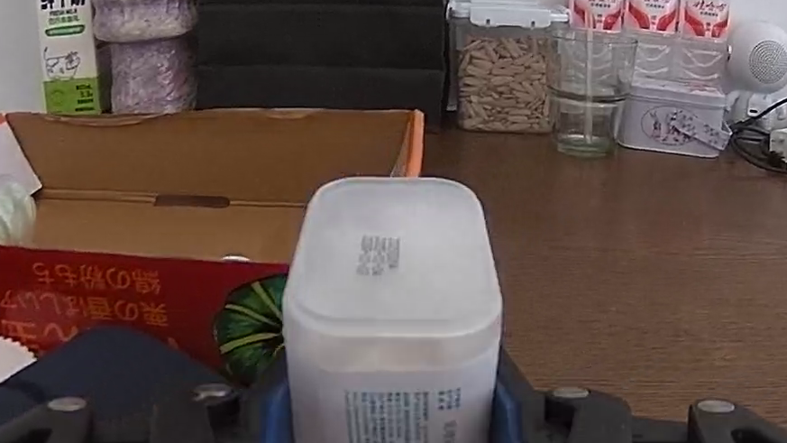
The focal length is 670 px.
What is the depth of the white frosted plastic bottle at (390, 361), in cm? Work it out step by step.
Actual size ≈ 3.4 cm
Opposite edges: (287, 361), (498, 361)
Size in the image = 498 - 287 = 211 px
Distance = focal length · actual size / size in the image = 670 · 3.4 / 211 = 10.8 cm
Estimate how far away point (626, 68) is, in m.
0.602
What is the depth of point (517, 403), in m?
0.104
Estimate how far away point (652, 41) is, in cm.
64.5
